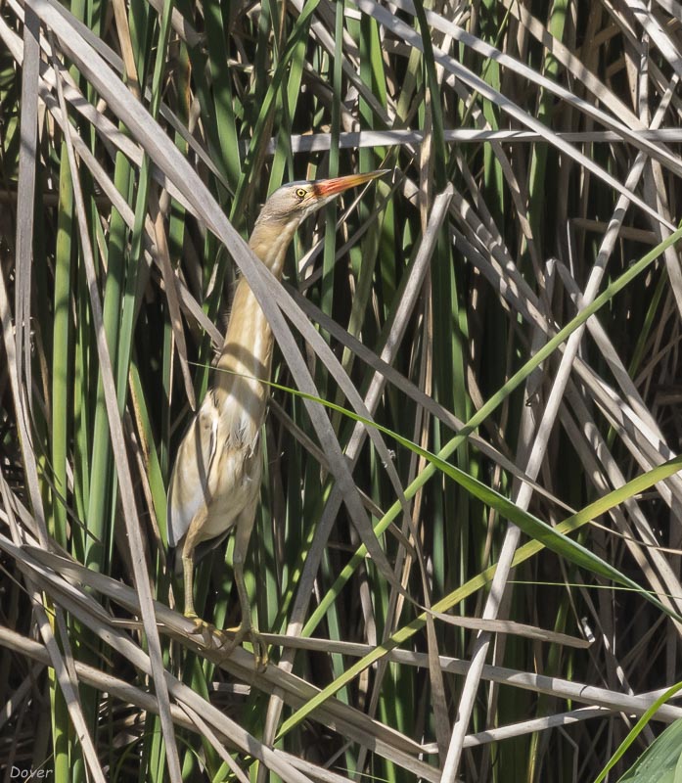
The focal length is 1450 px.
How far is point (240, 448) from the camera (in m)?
0.876
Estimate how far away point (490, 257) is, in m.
0.886
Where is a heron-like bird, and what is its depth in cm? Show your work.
Location: (238, 413)
Endpoints: (199, 632), (293, 182)
Size in the image = sqrt((293 - 199)**2 + (632 - 182)**2) = 460 px
True size ~ 28.0 cm
Distance from the camera = focal length * true size / size in the image = 1450 * 28.0 / 460 = 88.3 cm
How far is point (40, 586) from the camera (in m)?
0.793
